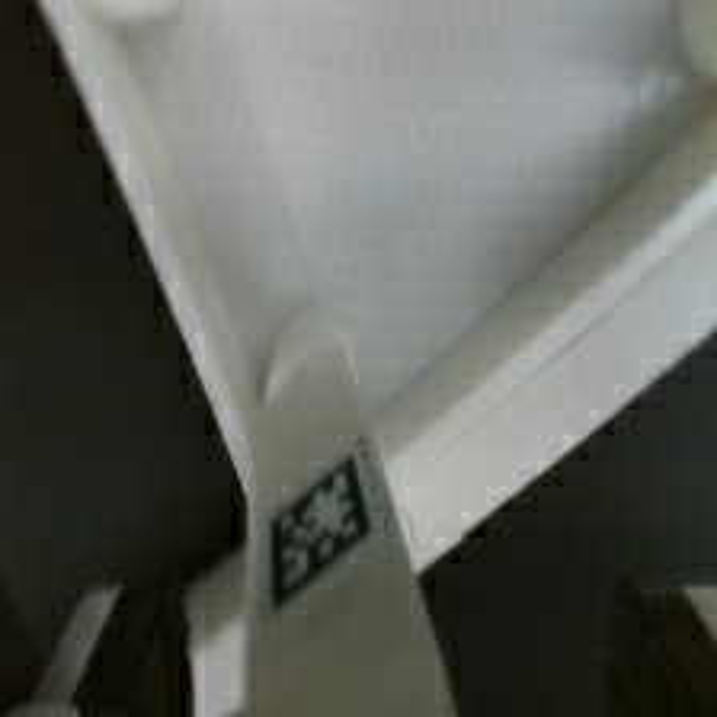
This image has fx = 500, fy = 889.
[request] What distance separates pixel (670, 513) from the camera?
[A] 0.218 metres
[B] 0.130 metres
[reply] A
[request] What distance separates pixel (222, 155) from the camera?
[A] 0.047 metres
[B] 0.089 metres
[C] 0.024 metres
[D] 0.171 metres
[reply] D
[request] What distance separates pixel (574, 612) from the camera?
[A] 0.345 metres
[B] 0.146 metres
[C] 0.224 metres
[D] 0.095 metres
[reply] C
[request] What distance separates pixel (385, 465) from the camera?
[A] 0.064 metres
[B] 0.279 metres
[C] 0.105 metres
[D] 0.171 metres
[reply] D
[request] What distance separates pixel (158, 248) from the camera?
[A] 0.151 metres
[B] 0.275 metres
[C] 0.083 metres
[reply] A
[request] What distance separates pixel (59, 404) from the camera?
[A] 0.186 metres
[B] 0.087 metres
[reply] A
